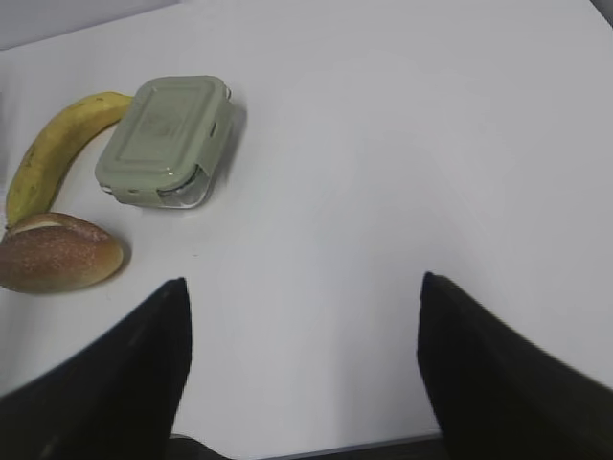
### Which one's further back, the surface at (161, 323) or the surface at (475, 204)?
the surface at (475, 204)

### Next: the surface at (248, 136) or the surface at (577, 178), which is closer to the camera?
the surface at (577, 178)

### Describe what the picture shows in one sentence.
A banana, a grey-green box and a bread roll sit at the left side of a mostly empty white table, with two dark gripper fingers reaching in from the bottom corners.

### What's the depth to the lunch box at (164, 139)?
41.8 cm

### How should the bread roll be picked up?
Hold it lightly by its sides so that it doesn't get squashed.

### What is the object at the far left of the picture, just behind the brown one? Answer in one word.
Banana

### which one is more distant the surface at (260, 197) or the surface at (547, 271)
the surface at (260, 197)

